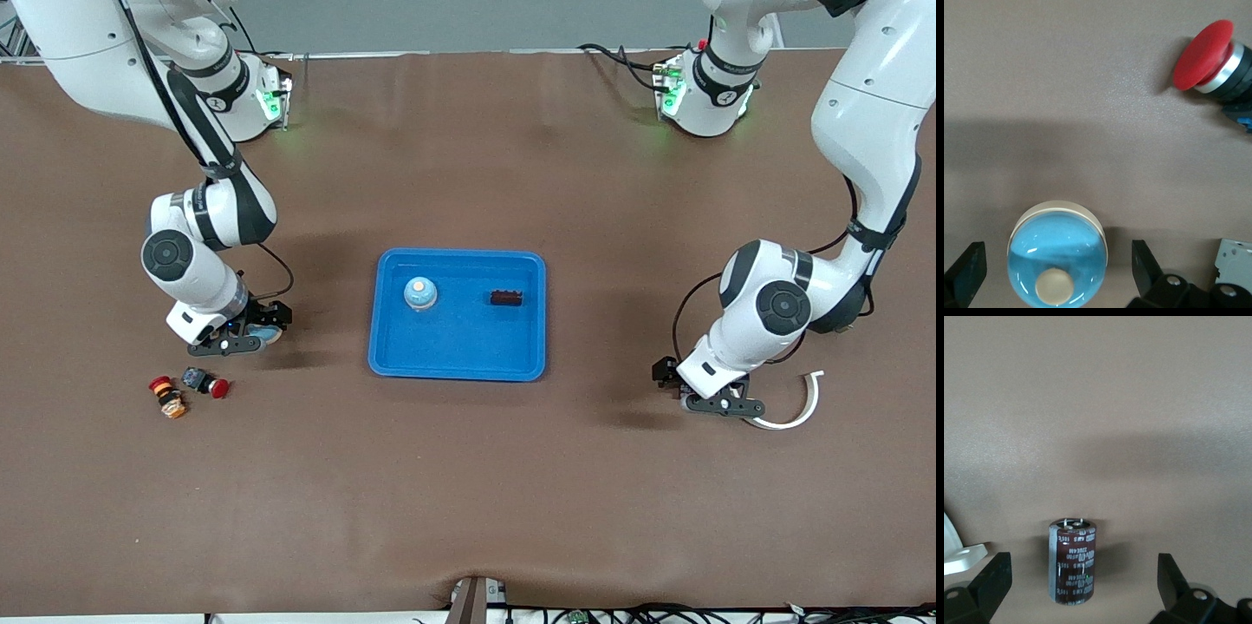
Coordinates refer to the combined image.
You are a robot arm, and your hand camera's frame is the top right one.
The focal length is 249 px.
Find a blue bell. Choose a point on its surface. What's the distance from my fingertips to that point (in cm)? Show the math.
Where the fingertips would meet: at (1058, 245), depth ≈ 16.4 cm
Blue bell: at (1057, 260), depth ≈ 13.0 cm
Forward = object depth - fingertip depth = 13.0 - 16.4 = -3.4 cm
Right of the fingertips ≈ 0.2 cm
Down from the fingertips ≈ -0.4 cm
Total distance = sqrt(forward^2 + right^2 + down^2) = sqrt((-3.4)^2 + 0.2^2 + (-0.4)^2) = 3.4 cm
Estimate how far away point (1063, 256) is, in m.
0.13
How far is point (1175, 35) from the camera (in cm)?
14.8
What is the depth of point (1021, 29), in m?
0.15
